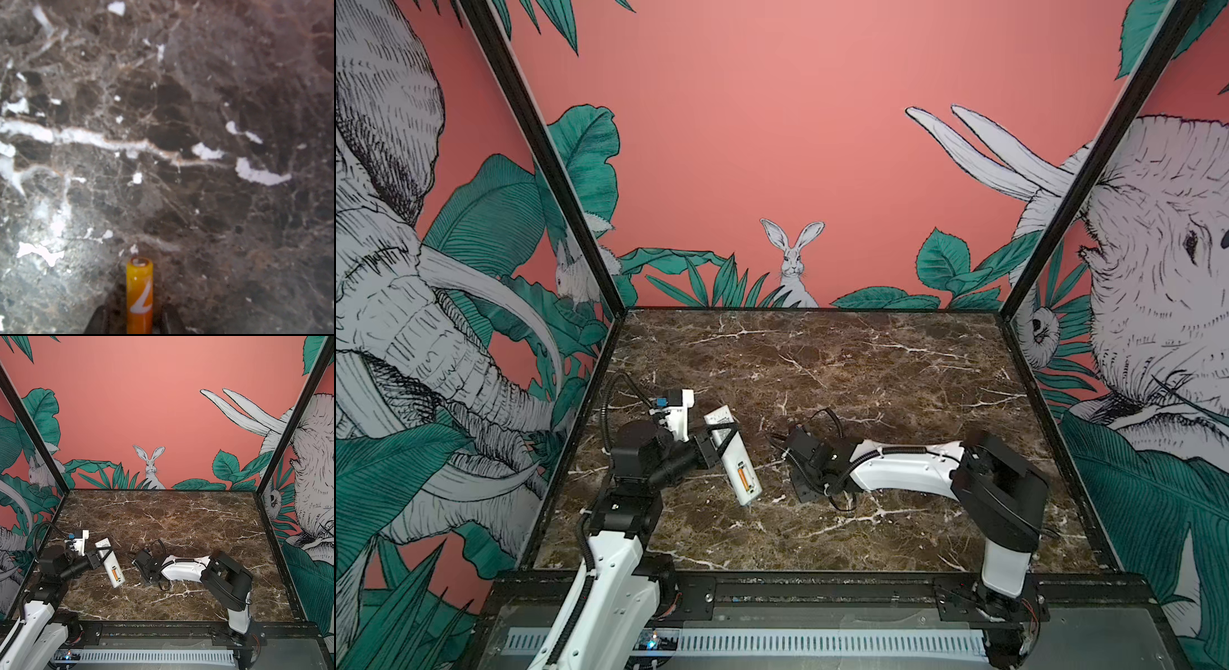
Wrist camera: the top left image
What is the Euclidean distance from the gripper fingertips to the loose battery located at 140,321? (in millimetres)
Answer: 7 millimetres
